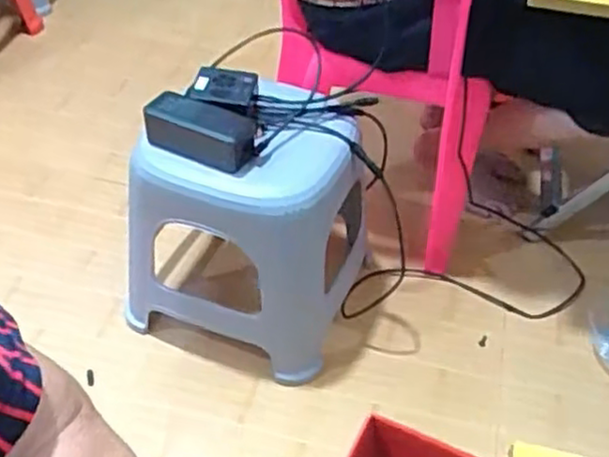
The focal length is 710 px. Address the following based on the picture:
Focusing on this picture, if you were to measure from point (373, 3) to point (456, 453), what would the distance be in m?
0.578

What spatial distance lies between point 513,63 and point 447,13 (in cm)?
11.3

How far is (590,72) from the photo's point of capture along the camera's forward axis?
0.922m

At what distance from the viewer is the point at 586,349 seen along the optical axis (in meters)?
1.048

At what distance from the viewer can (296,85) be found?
999mm

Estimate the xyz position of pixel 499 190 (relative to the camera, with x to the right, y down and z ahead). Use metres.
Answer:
(0.369, -0.071, 1.321)

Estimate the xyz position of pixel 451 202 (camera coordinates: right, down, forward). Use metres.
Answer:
(0.231, -0.040, 1.095)

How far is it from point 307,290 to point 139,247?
234 millimetres

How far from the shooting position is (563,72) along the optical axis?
0.929 m

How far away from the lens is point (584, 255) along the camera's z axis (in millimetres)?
1208

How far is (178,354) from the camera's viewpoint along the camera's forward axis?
1.023 meters

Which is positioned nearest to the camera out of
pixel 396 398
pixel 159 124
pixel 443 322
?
pixel 159 124

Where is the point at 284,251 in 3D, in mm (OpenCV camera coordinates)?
(-24, 31, 899)

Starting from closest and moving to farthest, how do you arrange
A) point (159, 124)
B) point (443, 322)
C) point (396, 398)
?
point (159, 124), point (396, 398), point (443, 322)

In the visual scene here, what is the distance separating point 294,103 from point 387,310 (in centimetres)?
35.8

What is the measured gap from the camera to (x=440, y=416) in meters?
0.958

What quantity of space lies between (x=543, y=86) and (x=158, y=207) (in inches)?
21.28

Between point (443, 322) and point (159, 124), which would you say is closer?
point (159, 124)

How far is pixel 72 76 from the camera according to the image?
5.136ft

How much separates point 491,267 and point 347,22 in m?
0.476

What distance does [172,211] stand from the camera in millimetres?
880
